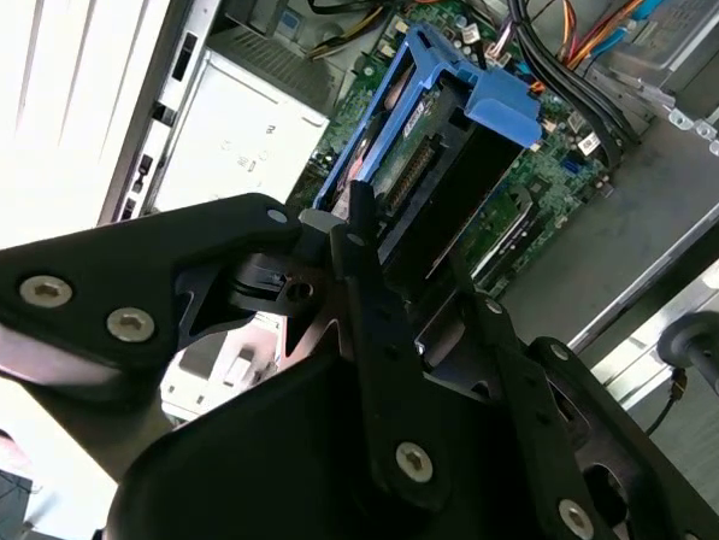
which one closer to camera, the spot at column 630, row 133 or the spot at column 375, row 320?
spot at column 375, row 320
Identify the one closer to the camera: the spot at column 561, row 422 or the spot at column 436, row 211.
spot at column 561, row 422
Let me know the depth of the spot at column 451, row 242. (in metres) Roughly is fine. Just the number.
0.13
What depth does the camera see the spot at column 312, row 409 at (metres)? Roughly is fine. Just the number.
0.07
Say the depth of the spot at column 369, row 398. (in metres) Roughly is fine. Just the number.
0.07
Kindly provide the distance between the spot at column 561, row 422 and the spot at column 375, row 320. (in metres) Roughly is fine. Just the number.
0.04
